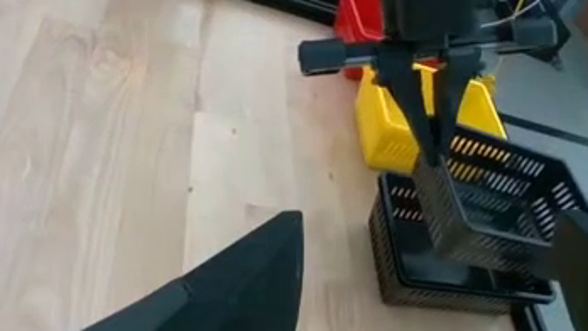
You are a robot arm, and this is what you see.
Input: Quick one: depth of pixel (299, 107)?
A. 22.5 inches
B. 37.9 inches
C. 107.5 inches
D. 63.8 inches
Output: A.
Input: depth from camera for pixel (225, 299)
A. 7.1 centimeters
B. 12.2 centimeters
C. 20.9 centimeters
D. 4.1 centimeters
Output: A.
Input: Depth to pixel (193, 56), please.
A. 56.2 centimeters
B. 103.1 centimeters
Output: A.
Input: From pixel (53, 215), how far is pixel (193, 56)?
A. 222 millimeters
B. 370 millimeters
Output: A.
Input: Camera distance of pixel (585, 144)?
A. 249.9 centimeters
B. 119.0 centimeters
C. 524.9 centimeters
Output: A.
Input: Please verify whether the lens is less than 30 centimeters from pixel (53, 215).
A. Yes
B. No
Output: B.
